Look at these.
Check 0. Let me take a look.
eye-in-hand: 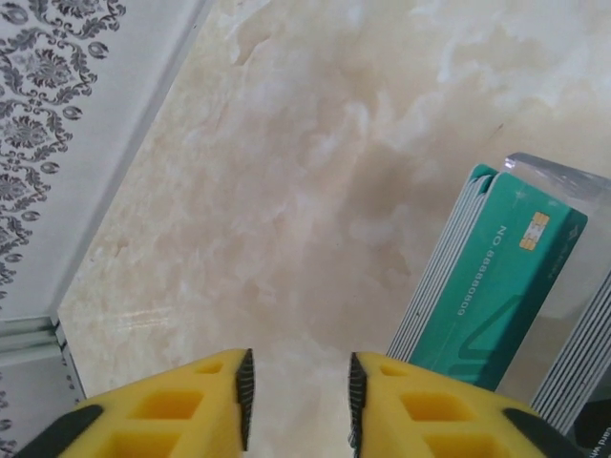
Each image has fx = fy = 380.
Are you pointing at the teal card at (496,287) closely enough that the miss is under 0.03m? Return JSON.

{"estimate": false}

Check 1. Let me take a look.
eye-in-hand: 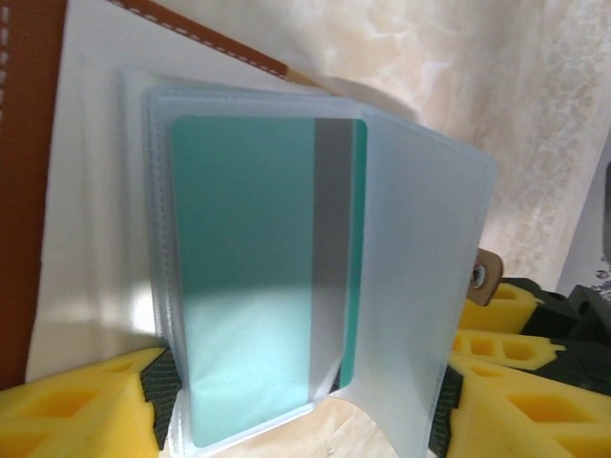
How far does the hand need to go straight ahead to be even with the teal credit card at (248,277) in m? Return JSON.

{"estimate_m": 0.012}

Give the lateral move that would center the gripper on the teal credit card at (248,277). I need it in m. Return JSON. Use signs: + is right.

{"right_m": -0.014}

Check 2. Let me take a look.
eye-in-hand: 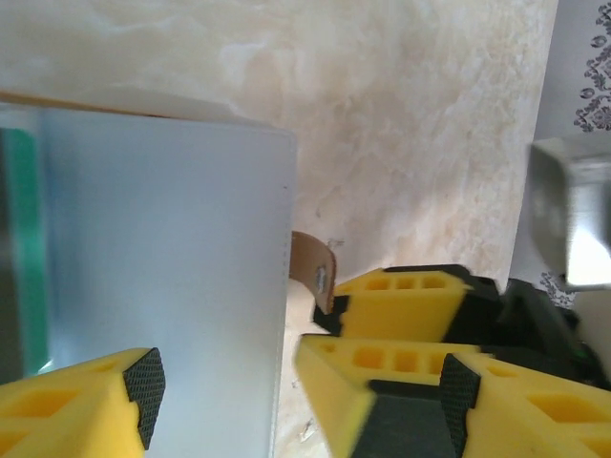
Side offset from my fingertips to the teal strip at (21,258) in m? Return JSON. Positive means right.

{"right_m": -0.069}

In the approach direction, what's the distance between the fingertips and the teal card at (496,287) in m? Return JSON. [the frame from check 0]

{"estimate_m": 0.020}

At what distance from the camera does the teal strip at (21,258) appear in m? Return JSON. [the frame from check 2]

{"estimate_m": 0.091}

